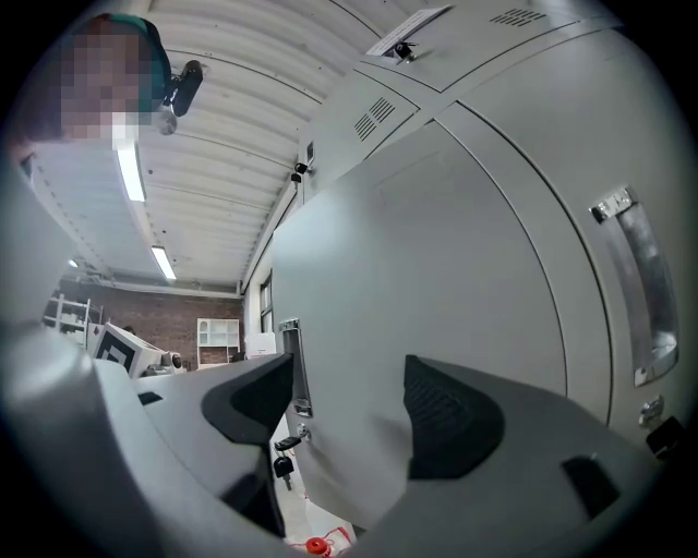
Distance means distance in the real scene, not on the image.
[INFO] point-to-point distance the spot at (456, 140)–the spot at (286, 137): 1.793 m
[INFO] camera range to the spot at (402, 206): 0.113 m
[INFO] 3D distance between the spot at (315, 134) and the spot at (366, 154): 0.305 m
